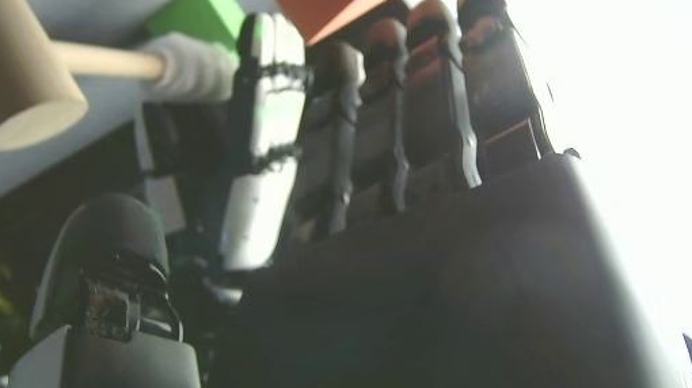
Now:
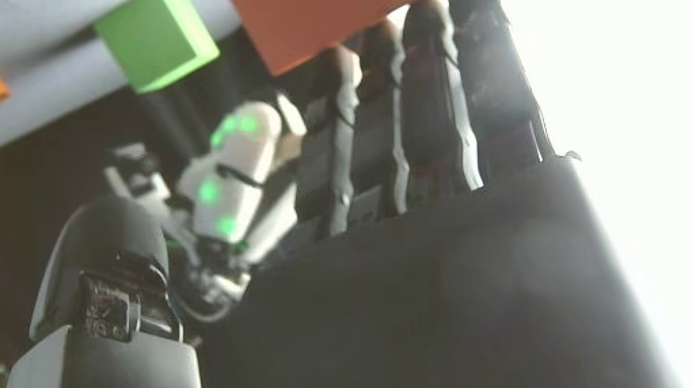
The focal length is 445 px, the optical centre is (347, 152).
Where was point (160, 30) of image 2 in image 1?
[205, 24]
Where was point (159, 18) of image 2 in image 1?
[203, 12]
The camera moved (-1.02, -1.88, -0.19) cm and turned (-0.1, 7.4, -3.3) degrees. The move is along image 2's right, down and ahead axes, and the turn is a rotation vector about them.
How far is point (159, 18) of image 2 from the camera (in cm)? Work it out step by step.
Same point in image 1: (203, 12)
Lens distortion: small
With the camera's turn undone = (203, 12) rotated by (0.1, -7.4, 3.3) degrees = (145, -6)
Parallax in y = -6 - 18 = -24 px
Pixels from centre = -6 - 152 = -158 px
Depth = (focal length × move down - pixels from centre × move ahead) / parallax = (445 × (-1.88) - (-158) × (-0.19)) / (-24) = (-836.6 - 30.02) / (-24) = -866.62 / (-24) = 36.1 cm
